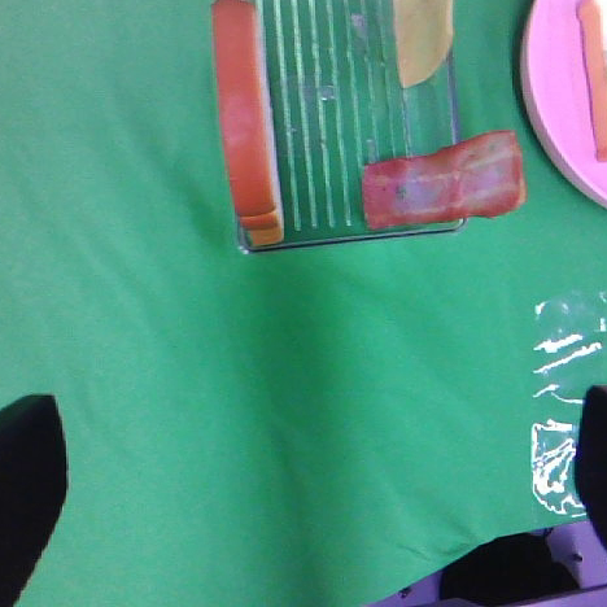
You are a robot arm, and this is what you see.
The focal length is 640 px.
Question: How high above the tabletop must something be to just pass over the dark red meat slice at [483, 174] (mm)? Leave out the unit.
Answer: 87

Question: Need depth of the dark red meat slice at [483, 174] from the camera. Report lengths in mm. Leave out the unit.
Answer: 344

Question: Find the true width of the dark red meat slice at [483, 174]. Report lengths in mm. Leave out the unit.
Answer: 41

